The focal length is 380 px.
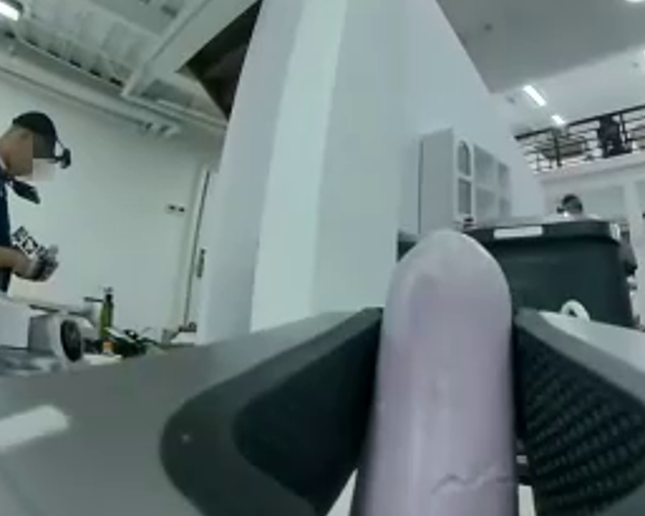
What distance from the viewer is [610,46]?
4177 millimetres

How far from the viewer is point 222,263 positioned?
1.68 m

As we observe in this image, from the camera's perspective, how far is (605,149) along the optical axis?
451.0 centimetres

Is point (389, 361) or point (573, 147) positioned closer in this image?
point (389, 361)

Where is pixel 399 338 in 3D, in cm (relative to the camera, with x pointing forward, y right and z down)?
(9.6, 1.8, 2.0)

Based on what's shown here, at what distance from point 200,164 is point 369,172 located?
12.626ft

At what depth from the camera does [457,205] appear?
219.7 cm

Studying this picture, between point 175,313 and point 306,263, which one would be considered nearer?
point 306,263

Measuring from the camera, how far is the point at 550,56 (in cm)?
495.1

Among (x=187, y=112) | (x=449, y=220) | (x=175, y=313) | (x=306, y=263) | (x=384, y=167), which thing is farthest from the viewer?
(x=175, y=313)

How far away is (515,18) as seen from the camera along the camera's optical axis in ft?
14.88

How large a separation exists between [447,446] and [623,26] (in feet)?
22.40

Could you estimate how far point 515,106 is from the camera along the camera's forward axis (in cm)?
586.6

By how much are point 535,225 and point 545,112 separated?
608.4 centimetres

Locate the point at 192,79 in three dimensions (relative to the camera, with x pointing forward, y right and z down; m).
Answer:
(2.966, -1.127, -1.351)

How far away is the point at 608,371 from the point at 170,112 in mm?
4072

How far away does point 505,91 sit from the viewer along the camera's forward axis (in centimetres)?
592.2

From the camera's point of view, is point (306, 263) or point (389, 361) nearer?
point (389, 361)

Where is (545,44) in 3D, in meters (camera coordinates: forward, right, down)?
(4.791, 3.558, -3.419)

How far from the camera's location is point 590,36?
423.7 cm

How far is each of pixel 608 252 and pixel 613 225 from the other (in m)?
0.08

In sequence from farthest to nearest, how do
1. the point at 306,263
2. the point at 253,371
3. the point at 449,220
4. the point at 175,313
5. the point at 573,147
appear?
the point at 573,147 → the point at 175,313 → the point at 449,220 → the point at 306,263 → the point at 253,371

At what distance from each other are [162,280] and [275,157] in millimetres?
3603
